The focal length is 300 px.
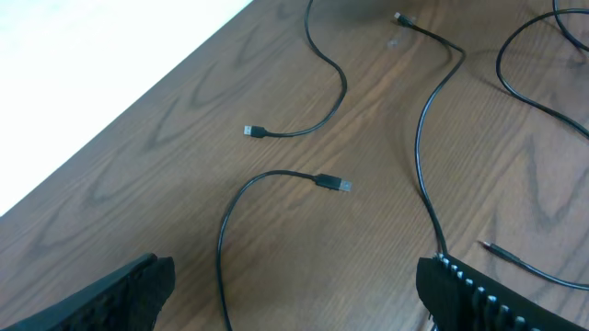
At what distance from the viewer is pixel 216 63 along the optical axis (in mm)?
519

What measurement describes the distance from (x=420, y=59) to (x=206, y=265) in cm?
41.1

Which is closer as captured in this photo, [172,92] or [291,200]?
[291,200]

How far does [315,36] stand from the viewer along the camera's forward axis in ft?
1.685

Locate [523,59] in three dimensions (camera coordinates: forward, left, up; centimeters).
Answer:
(41.6, -31.8, 15.1)

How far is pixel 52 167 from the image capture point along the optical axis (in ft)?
1.476

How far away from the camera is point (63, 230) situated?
39.6cm

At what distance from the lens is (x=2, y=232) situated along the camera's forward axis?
1.348ft

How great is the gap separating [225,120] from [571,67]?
0.482 meters

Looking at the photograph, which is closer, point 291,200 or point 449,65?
point 291,200

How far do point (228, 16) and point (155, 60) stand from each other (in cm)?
17.1

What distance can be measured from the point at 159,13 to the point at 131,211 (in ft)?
1.022

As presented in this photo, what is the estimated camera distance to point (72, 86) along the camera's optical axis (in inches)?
16.52

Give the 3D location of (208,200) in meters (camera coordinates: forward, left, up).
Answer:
(0.383, 0.114, -0.044)

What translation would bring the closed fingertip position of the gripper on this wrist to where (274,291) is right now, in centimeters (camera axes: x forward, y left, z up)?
(21.9, 2.3, -9.8)

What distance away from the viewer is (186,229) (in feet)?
1.205

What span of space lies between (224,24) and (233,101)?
0.687 feet

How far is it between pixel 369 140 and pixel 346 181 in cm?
6.8

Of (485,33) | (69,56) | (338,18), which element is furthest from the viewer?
(338,18)

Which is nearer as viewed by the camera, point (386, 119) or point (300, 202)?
point (300, 202)

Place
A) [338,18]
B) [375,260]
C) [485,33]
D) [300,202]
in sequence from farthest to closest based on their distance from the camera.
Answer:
[338,18]
[485,33]
[300,202]
[375,260]

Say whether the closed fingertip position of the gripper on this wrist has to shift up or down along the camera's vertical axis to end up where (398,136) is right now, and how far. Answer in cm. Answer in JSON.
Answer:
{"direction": "up", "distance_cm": 7.2}

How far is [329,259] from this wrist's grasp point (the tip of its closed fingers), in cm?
23.9

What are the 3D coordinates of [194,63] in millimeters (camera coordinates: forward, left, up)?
(529, 182, 182)

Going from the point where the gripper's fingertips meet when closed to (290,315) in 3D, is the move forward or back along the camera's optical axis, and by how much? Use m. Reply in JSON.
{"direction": "forward", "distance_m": 0.205}

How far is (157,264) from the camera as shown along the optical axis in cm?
8.8

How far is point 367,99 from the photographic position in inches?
16.69
